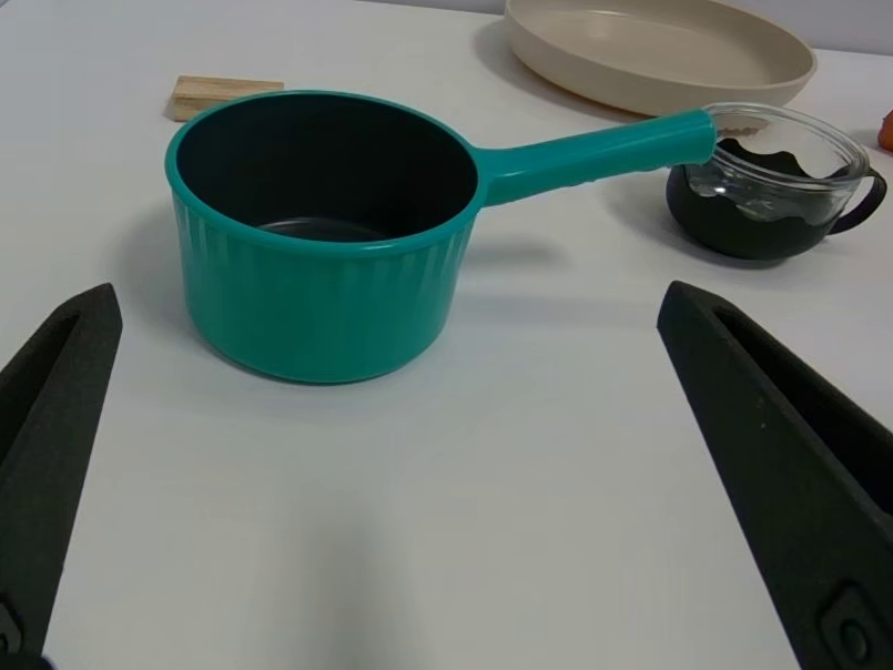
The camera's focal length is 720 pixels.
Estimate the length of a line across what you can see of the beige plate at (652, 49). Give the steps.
Physical span ≈ 20.1 cm
Edge pixels: (506, 28), (811, 75)
Span in pixels = √((811 - 506)² + (75 - 28)²) = 309 px
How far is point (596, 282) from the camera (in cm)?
31.6
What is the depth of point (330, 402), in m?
0.249
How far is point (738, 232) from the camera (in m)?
0.321
